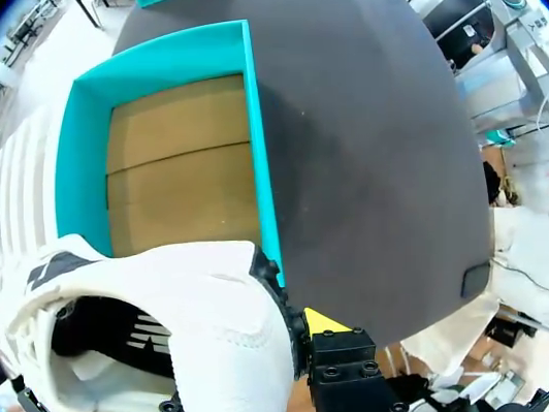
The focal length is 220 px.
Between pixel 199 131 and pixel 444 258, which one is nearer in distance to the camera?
pixel 199 131

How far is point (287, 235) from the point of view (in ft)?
1.156

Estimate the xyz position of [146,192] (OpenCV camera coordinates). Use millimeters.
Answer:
(-220, -27, 329)

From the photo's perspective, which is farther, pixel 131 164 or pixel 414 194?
pixel 414 194

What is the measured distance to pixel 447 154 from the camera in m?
0.400

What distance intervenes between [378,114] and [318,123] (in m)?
0.138

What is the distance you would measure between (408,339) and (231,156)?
1.020 m

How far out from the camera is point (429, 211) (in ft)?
1.261

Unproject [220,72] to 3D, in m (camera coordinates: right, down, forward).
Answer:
(-0.101, -0.246, 0.339)

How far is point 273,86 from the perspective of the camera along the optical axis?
0.364 metres

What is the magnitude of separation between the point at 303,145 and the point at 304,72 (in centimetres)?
16.1

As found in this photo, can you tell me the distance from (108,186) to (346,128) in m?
0.453

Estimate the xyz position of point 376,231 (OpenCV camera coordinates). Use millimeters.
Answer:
(186, 45, 369)

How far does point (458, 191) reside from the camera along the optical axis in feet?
1.308

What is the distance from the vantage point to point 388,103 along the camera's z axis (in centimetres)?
38.8

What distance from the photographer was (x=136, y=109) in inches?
13.08

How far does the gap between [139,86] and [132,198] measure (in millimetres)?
208

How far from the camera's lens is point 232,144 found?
346 mm

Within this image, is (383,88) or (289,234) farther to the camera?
(383,88)

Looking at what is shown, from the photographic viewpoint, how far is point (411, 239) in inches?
14.81

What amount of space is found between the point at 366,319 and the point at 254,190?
32.5 cm
